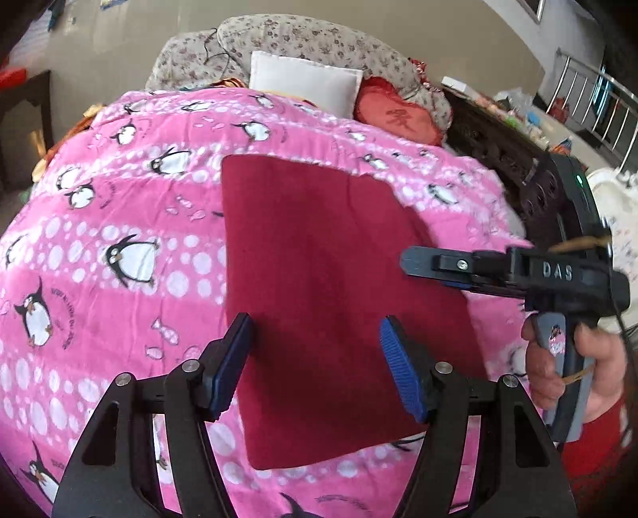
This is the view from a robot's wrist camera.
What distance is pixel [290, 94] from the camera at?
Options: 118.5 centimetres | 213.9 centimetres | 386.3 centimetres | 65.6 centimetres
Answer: 65.6 centimetres
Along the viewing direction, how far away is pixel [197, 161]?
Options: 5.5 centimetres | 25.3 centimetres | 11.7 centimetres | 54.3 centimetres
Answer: 25.3 centimetres
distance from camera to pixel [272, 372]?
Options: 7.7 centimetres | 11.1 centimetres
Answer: 11.1 centimetres
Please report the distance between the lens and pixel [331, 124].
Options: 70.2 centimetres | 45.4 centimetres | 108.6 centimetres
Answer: 45.4 centimetres
